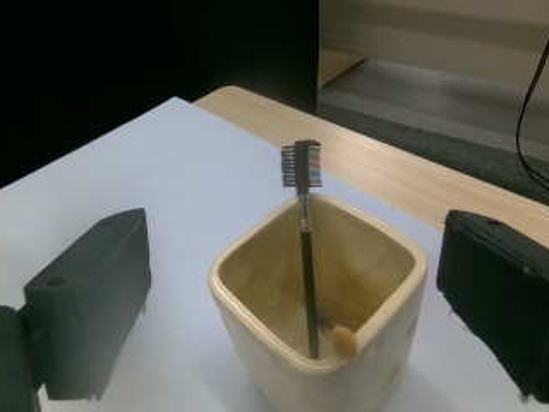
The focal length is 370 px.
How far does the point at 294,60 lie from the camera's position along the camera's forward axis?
1.263 meters

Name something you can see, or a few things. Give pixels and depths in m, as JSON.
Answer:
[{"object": "brush", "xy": [304, 232], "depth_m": 0.205}, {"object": "cup", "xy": [331, 388], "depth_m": 0.150}]

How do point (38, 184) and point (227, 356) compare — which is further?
point (38, 184)

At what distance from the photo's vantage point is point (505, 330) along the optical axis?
0.078 meters

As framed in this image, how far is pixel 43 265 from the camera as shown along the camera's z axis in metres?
0.353

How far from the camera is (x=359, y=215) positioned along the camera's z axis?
192 millimetres

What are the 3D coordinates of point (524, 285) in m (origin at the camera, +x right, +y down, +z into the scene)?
(0.047, 0.015, 0.072)

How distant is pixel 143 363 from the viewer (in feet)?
0.875

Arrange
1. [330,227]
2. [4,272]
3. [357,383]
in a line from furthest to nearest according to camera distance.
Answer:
[4,272]
[330,227]
[357,383]

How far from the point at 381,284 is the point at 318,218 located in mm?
50

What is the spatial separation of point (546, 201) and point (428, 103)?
2.210ft

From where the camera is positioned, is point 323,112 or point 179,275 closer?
point 179,275

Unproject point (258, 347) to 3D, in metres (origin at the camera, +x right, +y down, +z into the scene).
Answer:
(-0.007, 0.062, 0.162)

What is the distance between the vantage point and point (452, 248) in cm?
9.3

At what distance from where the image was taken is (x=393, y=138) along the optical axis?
60.41 inches

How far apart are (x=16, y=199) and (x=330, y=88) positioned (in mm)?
1700

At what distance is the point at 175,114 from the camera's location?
1.755ft

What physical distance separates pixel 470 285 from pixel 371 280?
5.10 inches
